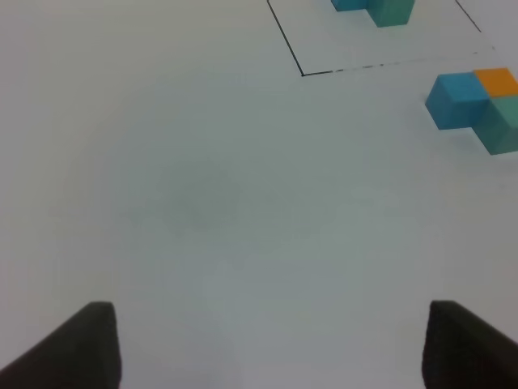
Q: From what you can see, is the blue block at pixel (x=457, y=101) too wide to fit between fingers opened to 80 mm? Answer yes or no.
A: no
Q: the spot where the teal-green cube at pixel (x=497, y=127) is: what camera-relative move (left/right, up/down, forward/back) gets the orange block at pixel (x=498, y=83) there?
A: 9 mm to the left, then 45 mm down, then 15 mm back
